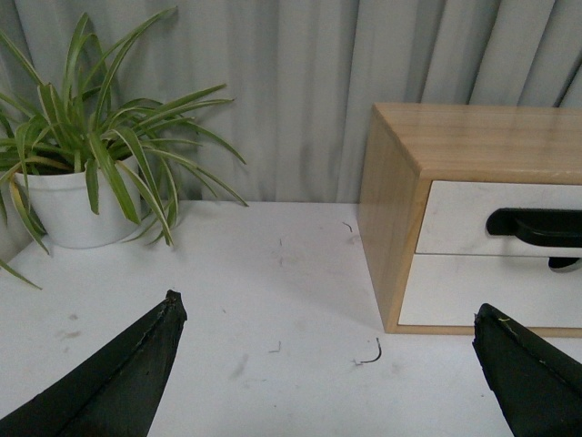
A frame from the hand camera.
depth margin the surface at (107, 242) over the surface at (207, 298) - 88 mm
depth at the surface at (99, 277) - 504 mm
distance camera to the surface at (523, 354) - 81 mm
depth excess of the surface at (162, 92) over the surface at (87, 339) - 187 mm
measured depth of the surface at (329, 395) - 361 mm
